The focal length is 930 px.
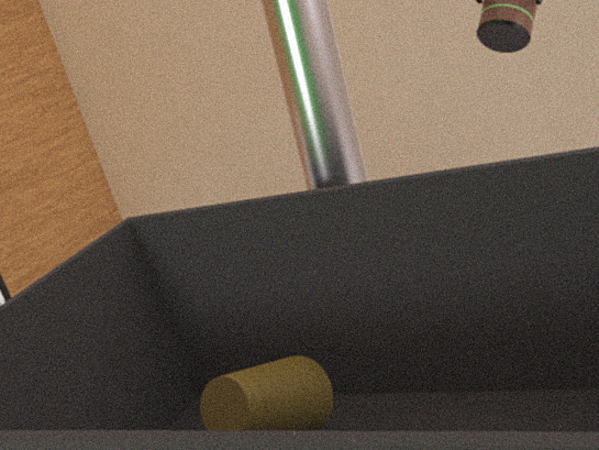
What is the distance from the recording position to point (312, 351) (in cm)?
93.8

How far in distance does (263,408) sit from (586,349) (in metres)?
0.286

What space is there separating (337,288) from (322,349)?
75 millimetres

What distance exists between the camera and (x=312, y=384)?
2.618 ft

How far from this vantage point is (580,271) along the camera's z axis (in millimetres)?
779

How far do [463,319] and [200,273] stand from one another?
278 millimetres

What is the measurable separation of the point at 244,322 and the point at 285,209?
147mm

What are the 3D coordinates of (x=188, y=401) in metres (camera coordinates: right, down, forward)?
(-0.122, 0.194, 1.024)

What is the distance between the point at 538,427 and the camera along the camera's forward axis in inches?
31.13

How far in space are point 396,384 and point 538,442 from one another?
514 mm

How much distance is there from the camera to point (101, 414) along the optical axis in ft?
2.968

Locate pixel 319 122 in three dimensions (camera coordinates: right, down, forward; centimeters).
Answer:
(2.0, -10.4, 94.2)

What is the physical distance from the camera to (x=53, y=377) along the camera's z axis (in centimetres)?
85.5

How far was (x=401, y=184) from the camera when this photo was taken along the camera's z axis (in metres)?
0.818

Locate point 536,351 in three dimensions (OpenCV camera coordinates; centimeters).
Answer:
(21.1, 11.2, 82.8)

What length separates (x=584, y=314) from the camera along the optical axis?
79.4 cm

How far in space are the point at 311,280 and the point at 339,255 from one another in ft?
0.143

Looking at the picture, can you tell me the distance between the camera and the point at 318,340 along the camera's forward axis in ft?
3.049
